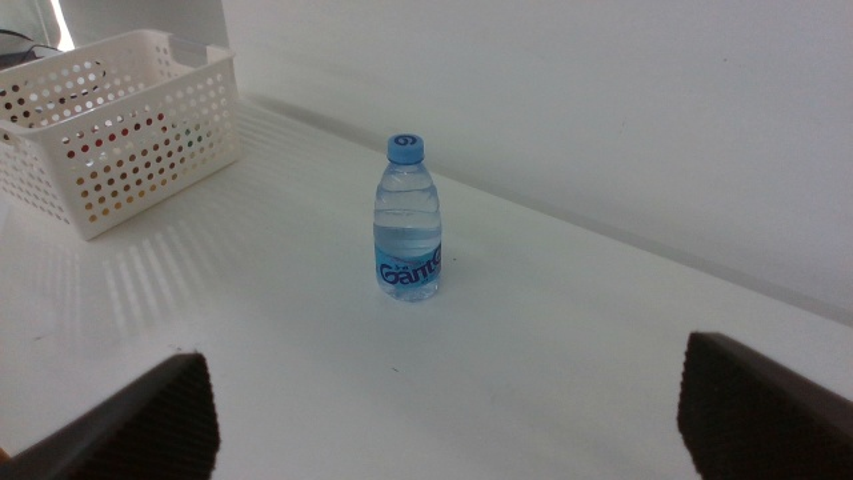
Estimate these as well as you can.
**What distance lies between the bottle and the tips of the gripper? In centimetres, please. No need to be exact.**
43 centimetres.

